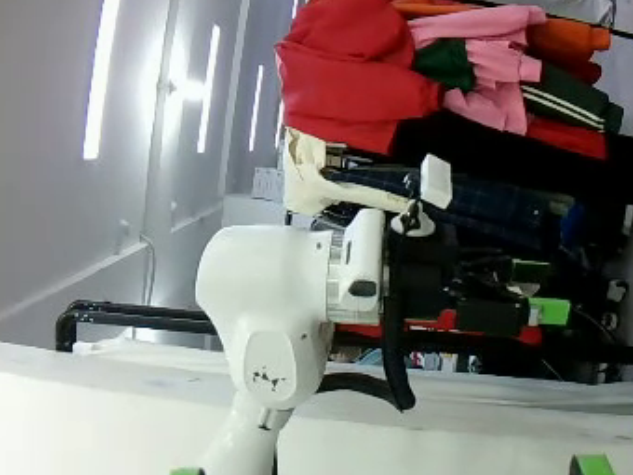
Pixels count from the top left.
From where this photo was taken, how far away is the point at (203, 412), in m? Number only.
1.84

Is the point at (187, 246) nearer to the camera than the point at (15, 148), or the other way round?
point at (15, 148)

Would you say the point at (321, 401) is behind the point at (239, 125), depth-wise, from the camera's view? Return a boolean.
False

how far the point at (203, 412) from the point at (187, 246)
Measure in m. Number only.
3.45

